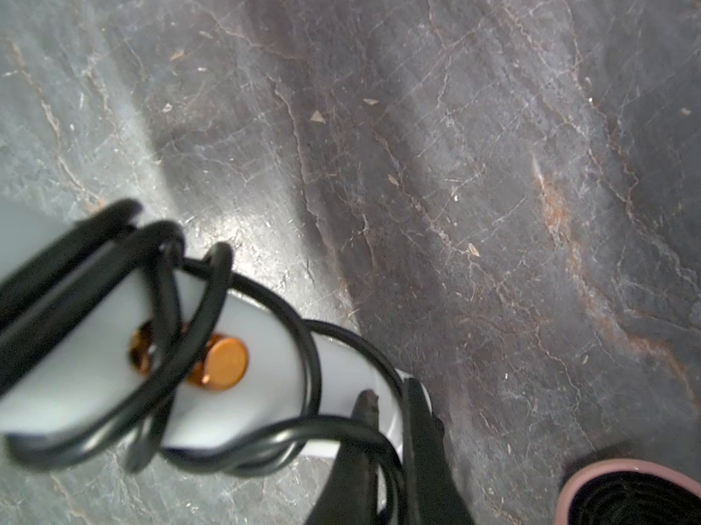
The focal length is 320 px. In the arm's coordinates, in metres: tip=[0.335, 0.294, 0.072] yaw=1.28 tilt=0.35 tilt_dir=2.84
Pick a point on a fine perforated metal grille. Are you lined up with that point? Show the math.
Fine perforated metal grille: pixel (624, 498)
Spot straight below the gripper: (385, 414)
Offset right in the picture ≈ 0.104 m
Offset up in the picture ≈ -0.061 m
Picture right, in the arm's axes = (cos(yaw), sin(yaw)) = (cos(1.28), sin(1.28)) = (0.287, 0.958)
Picture up, in the arm's axes = (-sin(yaw), cos(yaw)) = (-0.958, 0.287)
Move = offset right * picture right + offset up * picture up = 0.104 * (0.287, 0.958) + (-0.061) * (-0.958, 0.287) = (0.088, 0.082) m
New position = tip + move = (0.335, 0.294) + (0.088, 0.082) = (0.423, 0.376) m
Length of the move = sqrt(0.088^2 + 0.082^2) = 0.120 m
Lined up (within 0.02 m)? 0.120 >= 0.02, so no
